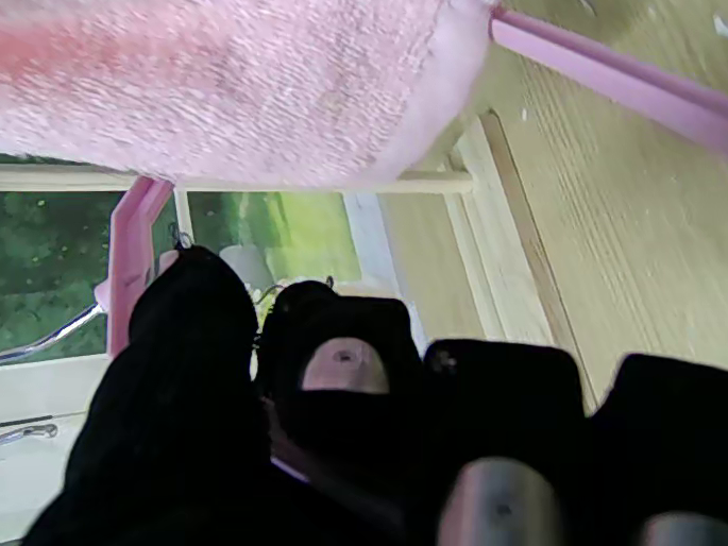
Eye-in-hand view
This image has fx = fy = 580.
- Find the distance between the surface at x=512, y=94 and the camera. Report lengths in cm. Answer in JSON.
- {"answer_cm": 34.5}
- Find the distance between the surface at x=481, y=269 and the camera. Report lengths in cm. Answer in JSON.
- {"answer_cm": 39.2}
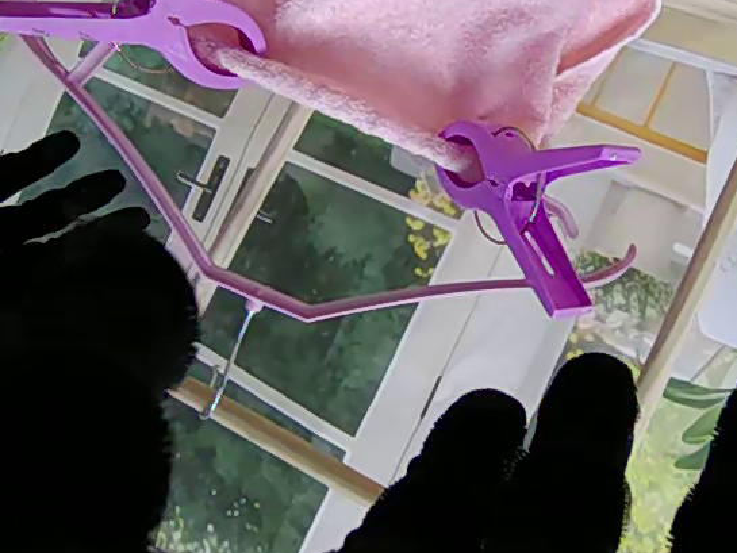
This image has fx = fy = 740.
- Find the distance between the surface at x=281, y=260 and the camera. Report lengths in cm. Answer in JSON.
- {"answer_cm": 77.8}
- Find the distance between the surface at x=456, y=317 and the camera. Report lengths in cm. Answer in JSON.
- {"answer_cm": 68.0}
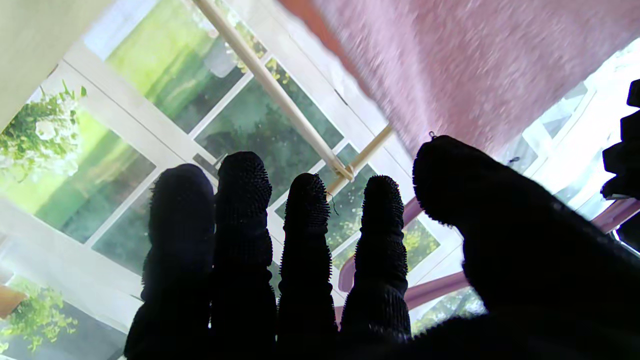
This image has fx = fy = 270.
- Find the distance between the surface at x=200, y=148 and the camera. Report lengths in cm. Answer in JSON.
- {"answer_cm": 52.4}
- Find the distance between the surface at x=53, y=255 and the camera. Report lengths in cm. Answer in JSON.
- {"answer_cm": 51.4}
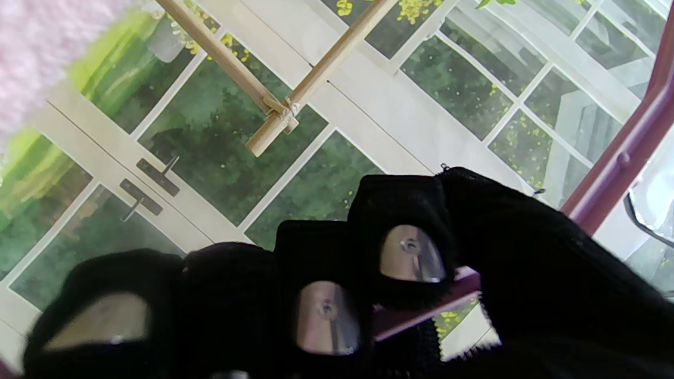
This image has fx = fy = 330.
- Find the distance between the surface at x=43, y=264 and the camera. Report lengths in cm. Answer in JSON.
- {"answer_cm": 45.8}
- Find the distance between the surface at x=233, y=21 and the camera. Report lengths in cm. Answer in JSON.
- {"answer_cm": 48.0}
